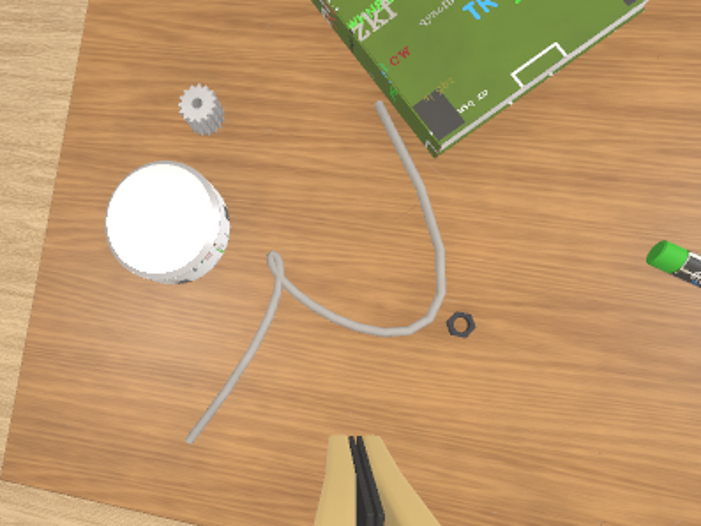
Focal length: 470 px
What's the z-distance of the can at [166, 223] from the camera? 31 centimetres
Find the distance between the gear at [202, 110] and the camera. 34 centimetres
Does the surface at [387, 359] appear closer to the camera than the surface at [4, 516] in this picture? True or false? true
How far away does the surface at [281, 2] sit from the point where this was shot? 38 centimetres
